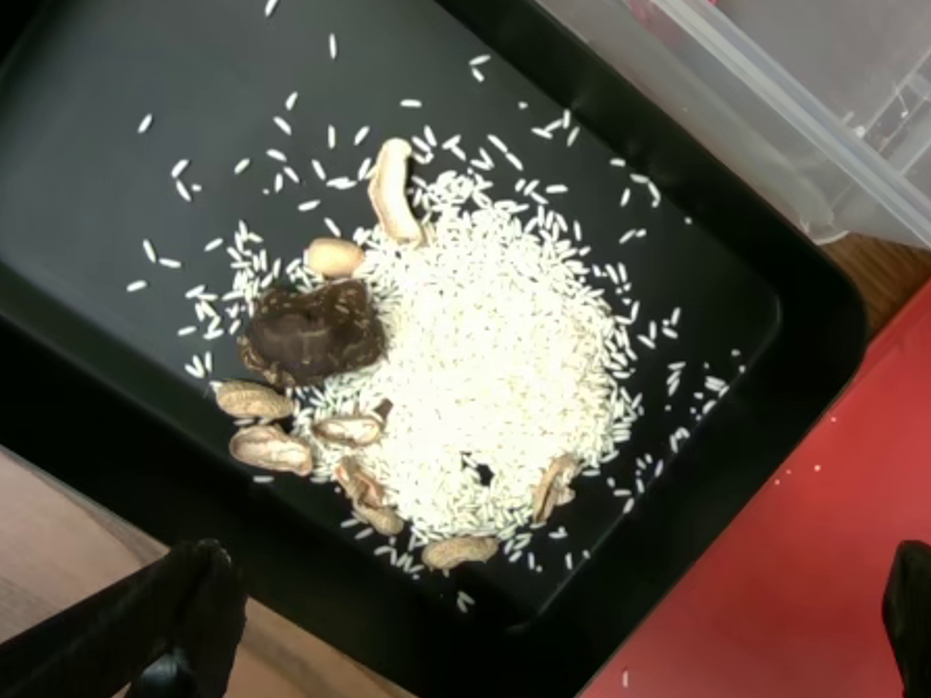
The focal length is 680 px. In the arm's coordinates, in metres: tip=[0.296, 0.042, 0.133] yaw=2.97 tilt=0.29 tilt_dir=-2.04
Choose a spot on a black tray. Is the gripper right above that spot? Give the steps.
Black tray: pixel (52, 366)
Spot straight below the gripper: (526, 366)
Error right in the image: about -0.154 m
Error up in the image: about 0.001 m
Image right, in the arm's axes = (cos(yaw), sin(yaw)) = (cos(2.97), sin(2.97)) = (-0.985, 0.171)
Image up, in the arm's axes = (-sin(yaw), cos(yaw)) = (-0.171, -0.985)
Move = error right * image right + error up * image up = -0.154 * (-0.985, 0.171) + 0.001 * (-0.171, -0.985) = (0.152, -0.027) m
New position = tip + move = (0.296, 0.042) + (0.152, -0.027) = (0.448, 0.015) m
Length of the move = sqrt(0.152^2 + (-0.027)^2) = 0.154 m
Lined up (within 0.02 m)? 0.154 >= 0.02, so no
